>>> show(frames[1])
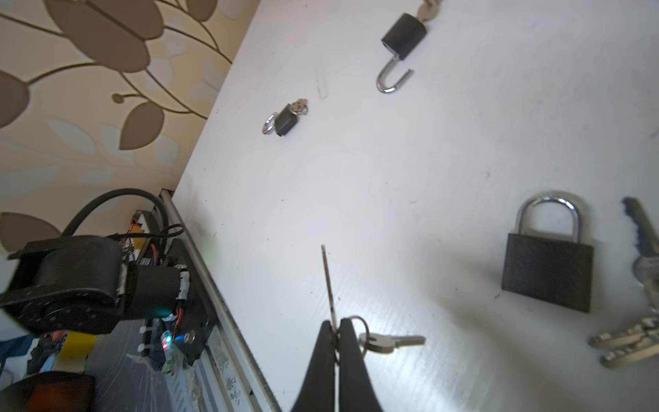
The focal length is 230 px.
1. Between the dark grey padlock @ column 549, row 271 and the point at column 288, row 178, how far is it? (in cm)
22.7 centimetres
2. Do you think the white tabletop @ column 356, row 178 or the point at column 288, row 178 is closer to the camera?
The white tabletop @ column 356, row 178
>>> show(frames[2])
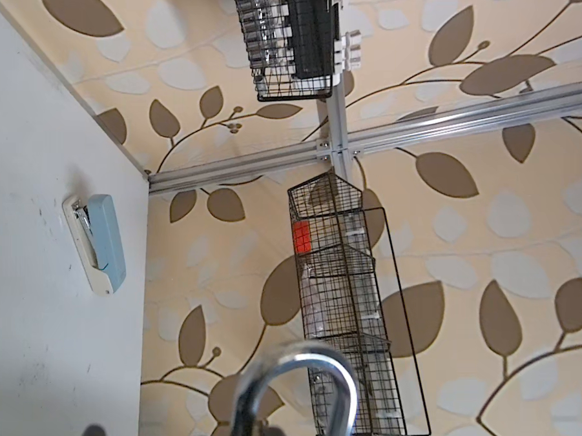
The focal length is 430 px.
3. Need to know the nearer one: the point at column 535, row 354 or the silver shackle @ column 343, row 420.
The silver shackle @ column 343, row 420
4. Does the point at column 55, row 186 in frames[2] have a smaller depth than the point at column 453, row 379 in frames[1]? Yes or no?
No
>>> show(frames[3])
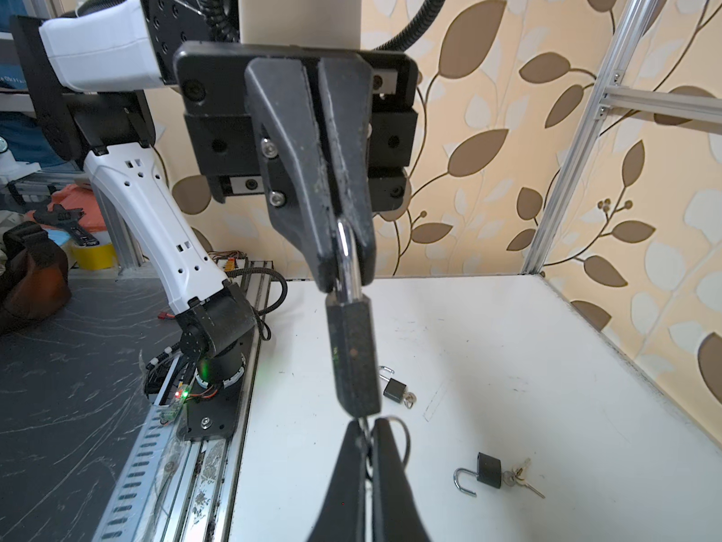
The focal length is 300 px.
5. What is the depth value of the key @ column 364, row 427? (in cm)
8.5 centimetres
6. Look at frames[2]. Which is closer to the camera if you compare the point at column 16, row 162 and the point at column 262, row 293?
The point at column 16, row 162
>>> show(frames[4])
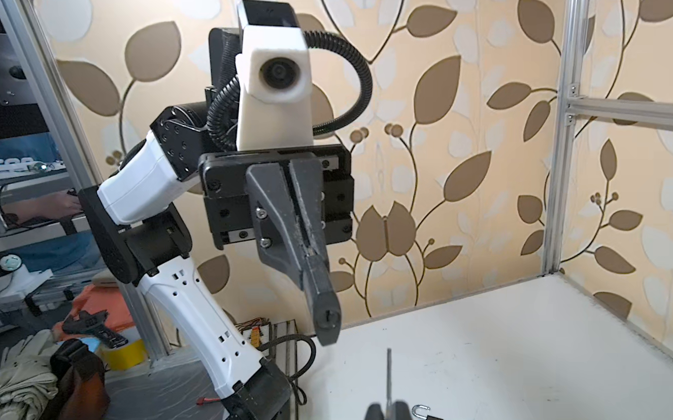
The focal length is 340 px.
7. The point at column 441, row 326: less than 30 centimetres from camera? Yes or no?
No
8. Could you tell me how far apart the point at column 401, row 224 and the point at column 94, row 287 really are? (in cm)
88.9 centimetres
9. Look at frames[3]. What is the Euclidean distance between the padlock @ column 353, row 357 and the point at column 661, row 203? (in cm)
75.5 centimetres
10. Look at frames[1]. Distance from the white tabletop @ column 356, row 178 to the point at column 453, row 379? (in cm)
14.4 centimetres
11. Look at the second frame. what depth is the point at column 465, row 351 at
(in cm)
77.1 centimetres
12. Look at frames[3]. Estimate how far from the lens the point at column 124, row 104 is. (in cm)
35.0 centimetres
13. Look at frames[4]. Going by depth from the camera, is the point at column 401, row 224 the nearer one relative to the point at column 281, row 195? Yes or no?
No
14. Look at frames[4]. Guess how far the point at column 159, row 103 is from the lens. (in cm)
70.2 centimetres
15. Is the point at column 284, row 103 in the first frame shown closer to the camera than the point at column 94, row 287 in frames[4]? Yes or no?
Yes
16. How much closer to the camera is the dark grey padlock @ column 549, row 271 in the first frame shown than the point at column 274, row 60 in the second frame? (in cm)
36.8 centimetres
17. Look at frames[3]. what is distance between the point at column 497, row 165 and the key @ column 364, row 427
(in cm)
76.3 centimetres
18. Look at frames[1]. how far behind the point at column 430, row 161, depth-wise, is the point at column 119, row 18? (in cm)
24.7 centimetres
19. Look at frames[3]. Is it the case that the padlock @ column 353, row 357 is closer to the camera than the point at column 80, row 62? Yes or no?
Yes
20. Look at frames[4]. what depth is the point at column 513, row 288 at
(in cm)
82.4 centimetres
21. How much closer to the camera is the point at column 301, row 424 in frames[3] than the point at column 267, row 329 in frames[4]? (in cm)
38.2 centimetres
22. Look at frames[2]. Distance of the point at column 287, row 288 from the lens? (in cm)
85.1 centimetres
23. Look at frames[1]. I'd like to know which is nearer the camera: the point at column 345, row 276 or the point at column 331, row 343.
The point at column 331, row 343
